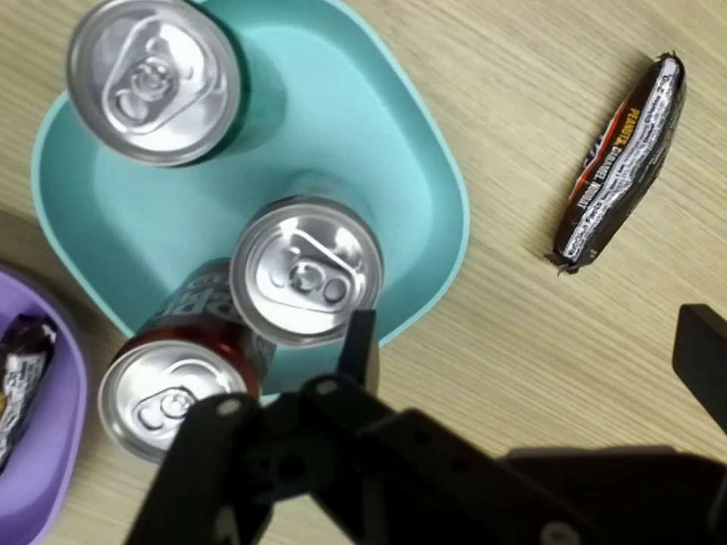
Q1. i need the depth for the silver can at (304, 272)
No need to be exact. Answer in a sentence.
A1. In this image, the depth of the silver can at (304, 272) is roughly 20cm.

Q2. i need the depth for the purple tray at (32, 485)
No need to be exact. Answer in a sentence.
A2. In this image, the depth of the purple tray at (32, 485) is roughly 31cm.

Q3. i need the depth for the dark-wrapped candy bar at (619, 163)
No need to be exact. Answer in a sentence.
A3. In this image, the depth of the dark-wrapped candy bar at (619, 163) is roughly 29cm.

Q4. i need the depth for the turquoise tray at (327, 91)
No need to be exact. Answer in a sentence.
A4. In this image, the depth of the turquoise tray at (327, 91) is roughly 28cm.

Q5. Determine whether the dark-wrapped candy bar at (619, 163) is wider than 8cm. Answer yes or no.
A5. no

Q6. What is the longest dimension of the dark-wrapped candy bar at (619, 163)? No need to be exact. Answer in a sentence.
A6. Tip to tip, the dark-wrapped candy bar at (619, 163) measures about 12cm.

